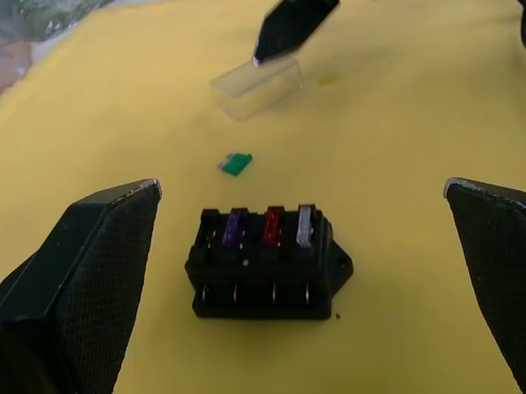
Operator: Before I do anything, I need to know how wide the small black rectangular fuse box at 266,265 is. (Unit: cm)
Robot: Around 4.8 cm, I'd say.
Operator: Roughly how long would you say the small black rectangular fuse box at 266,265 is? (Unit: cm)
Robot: That's around 7.6 cm.
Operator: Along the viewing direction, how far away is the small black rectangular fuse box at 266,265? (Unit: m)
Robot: Somewhere near 0.175 m.
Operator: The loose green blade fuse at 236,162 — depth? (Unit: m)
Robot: It's roughly 0.277 m from the lens.
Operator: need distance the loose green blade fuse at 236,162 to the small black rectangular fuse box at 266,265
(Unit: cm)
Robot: Around 11.2 cm.
